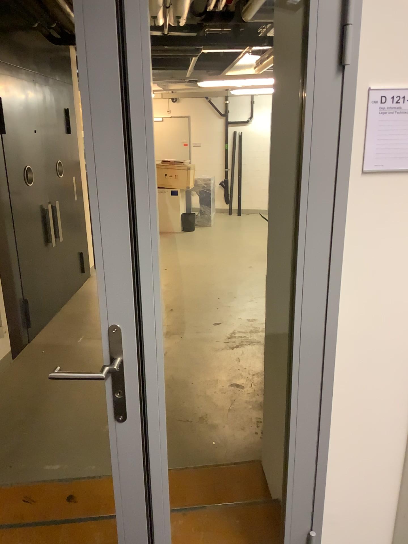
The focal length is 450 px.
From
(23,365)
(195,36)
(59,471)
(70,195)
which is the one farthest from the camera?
(23,365)

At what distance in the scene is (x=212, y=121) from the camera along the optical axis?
3262mm

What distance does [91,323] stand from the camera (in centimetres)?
366

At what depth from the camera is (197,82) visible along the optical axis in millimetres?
3186

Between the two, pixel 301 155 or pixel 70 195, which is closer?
pixel 301 155

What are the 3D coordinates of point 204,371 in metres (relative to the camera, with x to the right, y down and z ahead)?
(0.01, 0.89, 3.80)

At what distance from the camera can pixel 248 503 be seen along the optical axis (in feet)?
6.97

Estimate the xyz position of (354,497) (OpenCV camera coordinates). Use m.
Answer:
(0.52, 0.80, 1.56)

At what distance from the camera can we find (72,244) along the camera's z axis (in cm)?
349

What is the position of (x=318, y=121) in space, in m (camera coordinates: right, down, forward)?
(0.30, -0.38, 1.18)

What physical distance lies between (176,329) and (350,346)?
326cm

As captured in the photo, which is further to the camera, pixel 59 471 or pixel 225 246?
pixel 225 246

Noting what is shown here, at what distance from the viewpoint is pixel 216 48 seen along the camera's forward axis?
3.12 m

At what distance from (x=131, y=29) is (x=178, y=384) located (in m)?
2.95

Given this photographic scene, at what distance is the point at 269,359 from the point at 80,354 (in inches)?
95.0

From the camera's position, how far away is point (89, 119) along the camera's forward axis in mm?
1017

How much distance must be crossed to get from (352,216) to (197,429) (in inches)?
85.5

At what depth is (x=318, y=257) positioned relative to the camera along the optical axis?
1.29 meters

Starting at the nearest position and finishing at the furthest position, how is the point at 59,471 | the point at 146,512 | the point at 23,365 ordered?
the point at 146,512 < the point at 59,471 < the point at 23,365

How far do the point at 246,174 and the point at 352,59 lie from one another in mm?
2258

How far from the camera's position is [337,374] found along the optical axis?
1413 millimetres

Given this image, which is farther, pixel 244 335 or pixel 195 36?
pixel 244 335

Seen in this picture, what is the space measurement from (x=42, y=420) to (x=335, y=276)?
2590 mm
